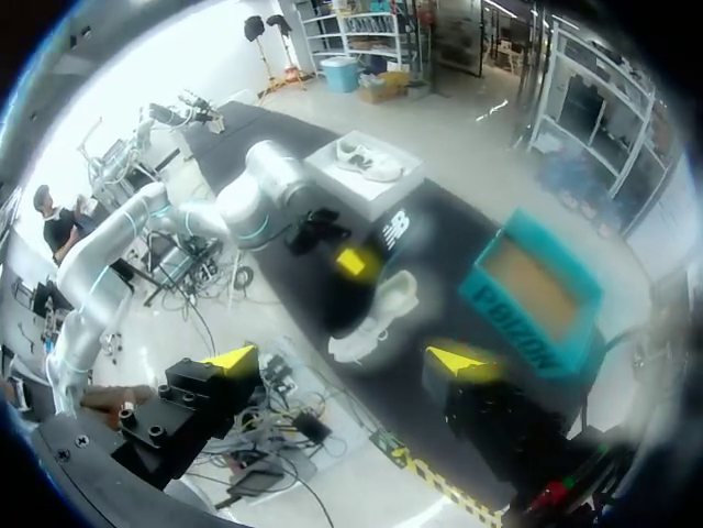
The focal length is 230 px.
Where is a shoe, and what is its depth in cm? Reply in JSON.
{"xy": [397, 296], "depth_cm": 58.0}
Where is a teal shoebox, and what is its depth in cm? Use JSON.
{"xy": [525, 264], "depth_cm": 58.3}
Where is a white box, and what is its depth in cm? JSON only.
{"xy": [327, 175], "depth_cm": 77.9}
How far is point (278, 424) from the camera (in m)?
1.036
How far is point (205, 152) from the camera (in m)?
1.356
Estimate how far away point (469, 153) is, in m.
1.956
